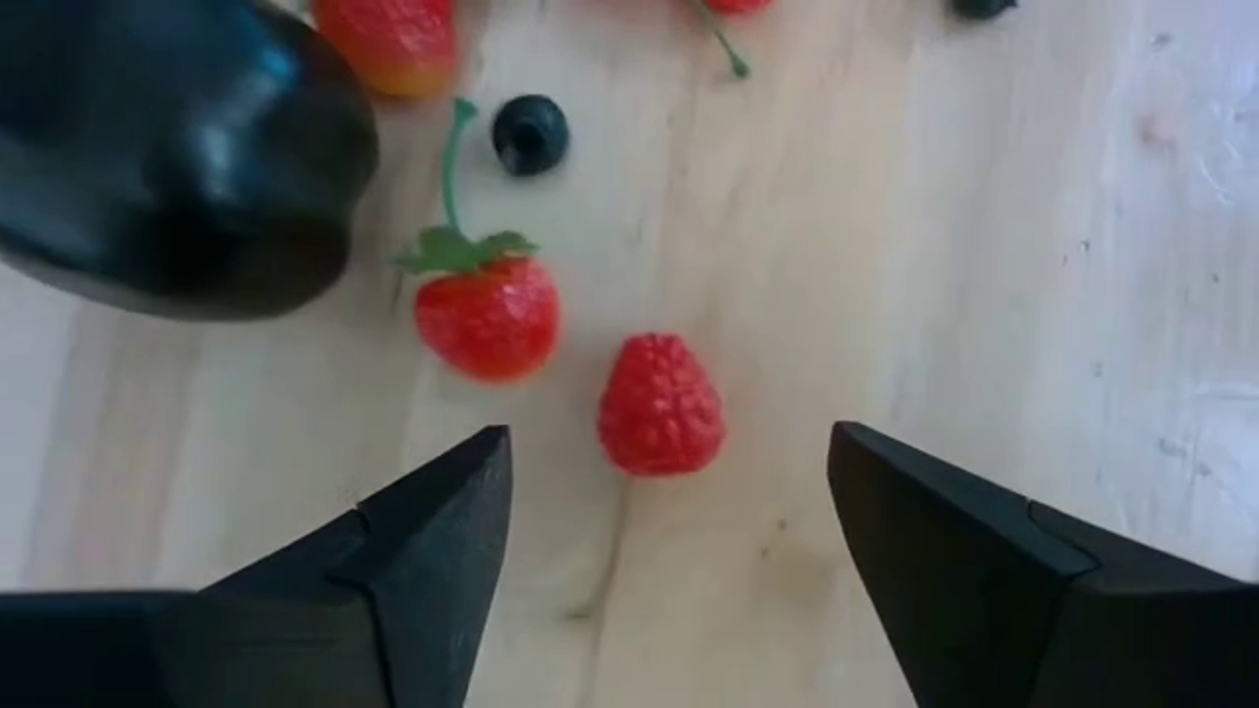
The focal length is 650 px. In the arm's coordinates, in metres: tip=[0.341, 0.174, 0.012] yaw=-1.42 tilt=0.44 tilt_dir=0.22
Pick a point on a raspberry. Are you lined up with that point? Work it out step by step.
Raspberry: pixel (659, 402)
Where the gripper would land: (685, 457)
Error right in the image ≈ -0.005 m
Error up in the image ≈ 0.010 m
Image right, in the arm's axes = (cos(yaw), sin(yaw)) = (cos(-1.42), sin(-1.42)) = (0.150, -0.989)
Image up, in the arm's axes = (-sin(yaw), cos(yaw)) = (0.989, 0.150)
Move = error right × image right + error up × image up = -0.005 × (0.150, -0.989) + 0.010 × (0.989, 0.150) = (0.009, 0.006) m
Target = tip + move = (0.341, 0.174) + (0.009, 0.006) = (0.350, 0.180) m
Length of the move = √(0.009² + 0.006²) = 0.011 m
Lined up (within 0.02 m)? 0.011 < 0.02, so yes
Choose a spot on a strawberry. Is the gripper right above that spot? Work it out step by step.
Strawberry: pixel (486, 311)
Where the gripper would land: (685, 457)
Error right in the image ≈ -0.036 m
Error up in the image ≈ 0.027 m
Image right, in the arm's axes = (cos(yaw), sin(yaw)) = (cos(-1.42), sin(-1.42)) = (0.150, -0.989)
Image up, in the arm's axes = (-sin(yaw), cos(yaw)) = (0.989, 0.150)
Move = error right × image right + error up × image up = -0.036 × (0.150, -0.989) + 0.027 × (0.989, 0.150) = (0.021, 0.040) m
Target = tip + move = (0.341, 0.174) + (0.021, 0.040) = (0.362, 0.214) m
Length of the move = √(0.021² + 0.040²) = 0.045 m
Lined up (within 0.02 m)? 0.045 ≥ 0.02, so no
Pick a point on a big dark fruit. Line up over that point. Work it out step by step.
Big dark fruit: pixel (179, 146)
Where the gripper would land: (685, 457)
Error right in the image ≈ -0.071 m
Error up in the image ≈ 0.044 m
Image right, in the arm's axes = (cos(yaw), sin(yaw)) = (cos(-1.42), sin(-1.42)) = (0.150, -0.989)
Image up, in the arm's axes = (-sin(yaw), cos(yaw)) = (0.989, 0.150)
Move = error right × image right + error up × image up = -0.071 × (0.150, -0.989) + 0.044 × (0.989, 0.150) = (0.033, 0.077) m
Target = tip + move = (0.341, 0.174) + (0.033, 0.077) = (0.374, 0.251) m
Length of the move = √(0.033² + 0.077²) = 0.084 m
Lined up to begin with (within 0.02 m)? 0.084 ≥ 0.02, so no
